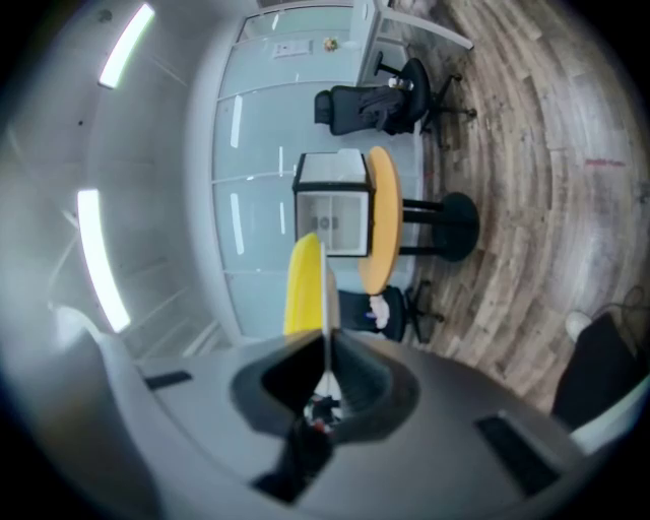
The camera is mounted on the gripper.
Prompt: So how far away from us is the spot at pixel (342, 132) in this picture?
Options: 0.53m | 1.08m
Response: 1.08m

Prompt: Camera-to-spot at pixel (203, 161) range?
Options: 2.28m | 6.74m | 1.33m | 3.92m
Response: 1.33m

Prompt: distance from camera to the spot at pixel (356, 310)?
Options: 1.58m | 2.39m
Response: 1.58m

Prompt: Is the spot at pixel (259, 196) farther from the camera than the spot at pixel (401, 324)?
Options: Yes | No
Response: Yes

